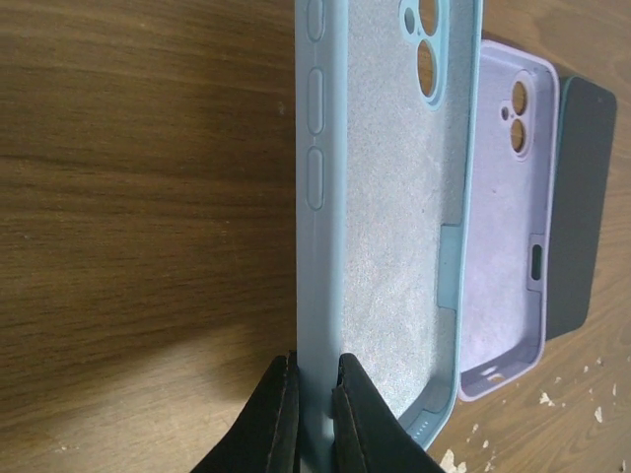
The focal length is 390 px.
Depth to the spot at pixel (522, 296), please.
It's 7.9 inches away.

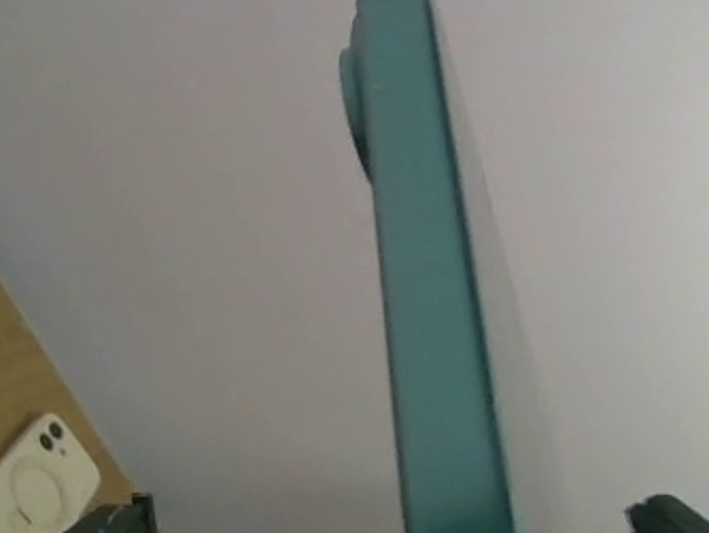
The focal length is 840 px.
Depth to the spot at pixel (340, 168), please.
It's 29.5 inches away.

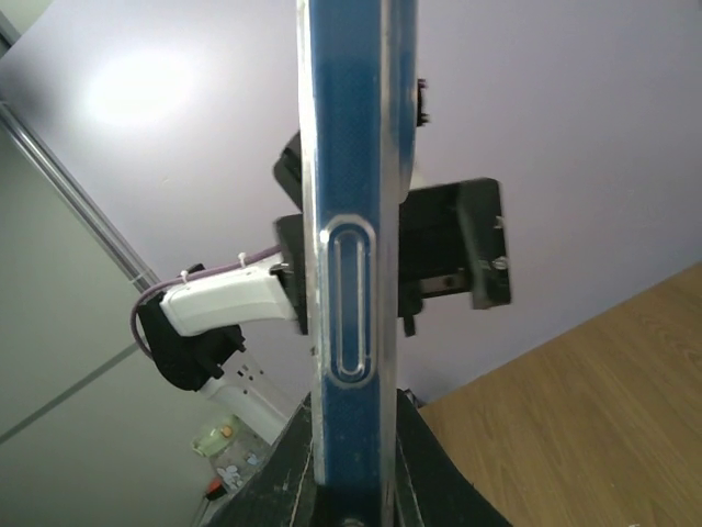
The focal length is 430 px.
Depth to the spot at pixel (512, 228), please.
It's 29.3 inches away.

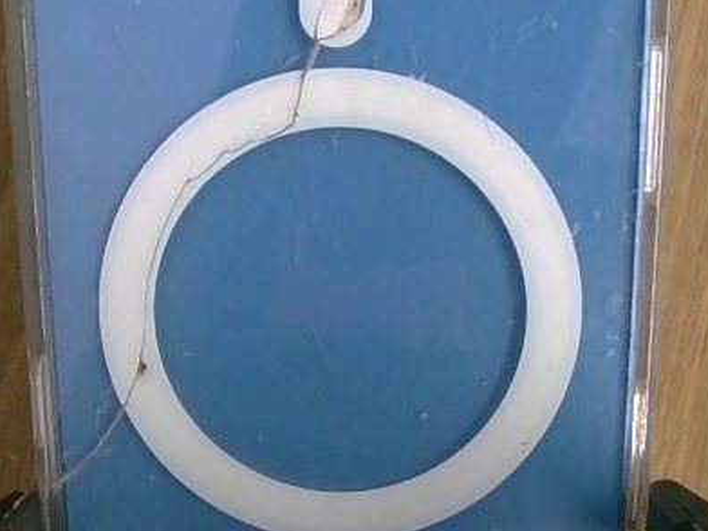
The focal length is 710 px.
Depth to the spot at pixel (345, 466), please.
It's 3.3 inches away.

